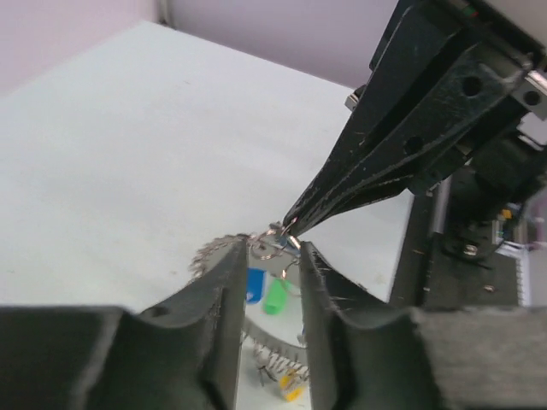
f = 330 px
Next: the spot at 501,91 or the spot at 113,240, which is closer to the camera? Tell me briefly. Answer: It's the spot at 501,91.
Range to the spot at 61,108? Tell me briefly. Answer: The depth is 56.1 centimeters.
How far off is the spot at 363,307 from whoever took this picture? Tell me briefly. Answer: Its depth is about 7.6 centimeters.
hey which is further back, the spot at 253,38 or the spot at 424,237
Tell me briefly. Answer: The spot at 253,38 is more distant.
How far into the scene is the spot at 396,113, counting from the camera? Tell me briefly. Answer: The camera is 15.7 centimeters from the spot at 396,113.
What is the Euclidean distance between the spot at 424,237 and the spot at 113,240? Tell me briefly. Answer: It's about 42.9 centimeters.
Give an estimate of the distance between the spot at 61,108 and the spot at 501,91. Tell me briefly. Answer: Approximately 63.8 centimeters.
